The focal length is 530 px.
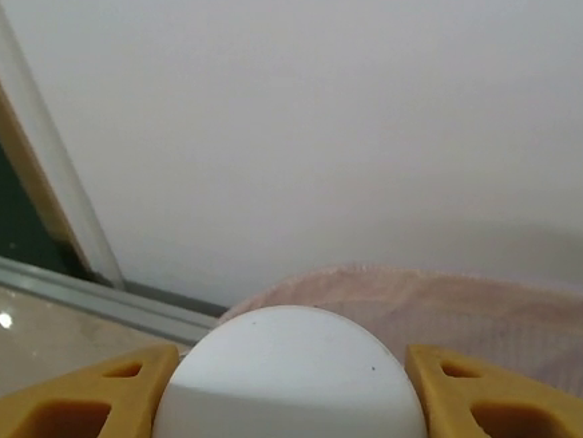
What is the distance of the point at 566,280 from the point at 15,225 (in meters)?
2.276

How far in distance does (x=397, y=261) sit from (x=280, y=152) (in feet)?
0.542

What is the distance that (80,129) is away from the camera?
0.635 meters

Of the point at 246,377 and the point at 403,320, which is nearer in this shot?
the point at 246,377

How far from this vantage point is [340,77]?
438 millimetres

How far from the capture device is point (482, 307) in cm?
25.1

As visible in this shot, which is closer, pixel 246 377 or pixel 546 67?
pixel 246 377

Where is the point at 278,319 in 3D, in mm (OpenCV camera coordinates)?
(-2, 15, 83)

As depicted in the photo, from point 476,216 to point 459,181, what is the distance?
3.9 cm

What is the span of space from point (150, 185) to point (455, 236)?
364mm

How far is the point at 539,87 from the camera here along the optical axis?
37.5 centimetres

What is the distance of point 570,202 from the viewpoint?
1.386ft

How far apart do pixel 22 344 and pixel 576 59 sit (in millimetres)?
673

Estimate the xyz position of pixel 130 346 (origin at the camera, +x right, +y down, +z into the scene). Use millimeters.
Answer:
(-192, 151, 639)

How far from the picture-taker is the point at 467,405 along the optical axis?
0.072 meters

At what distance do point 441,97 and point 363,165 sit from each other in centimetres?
10.3

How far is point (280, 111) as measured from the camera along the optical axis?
1.602ft

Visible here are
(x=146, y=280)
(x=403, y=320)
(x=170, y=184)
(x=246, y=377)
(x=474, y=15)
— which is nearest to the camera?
(x=246, y=377)

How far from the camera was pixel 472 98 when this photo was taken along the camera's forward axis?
0.401 m

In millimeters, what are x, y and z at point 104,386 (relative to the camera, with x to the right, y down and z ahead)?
(-27, 24, 77)

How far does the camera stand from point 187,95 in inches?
20.67

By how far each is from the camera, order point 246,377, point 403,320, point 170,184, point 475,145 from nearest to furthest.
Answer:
point 246,377 → point 403,320 → point 475,145 → point 170,184

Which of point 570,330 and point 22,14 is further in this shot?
point 22,14
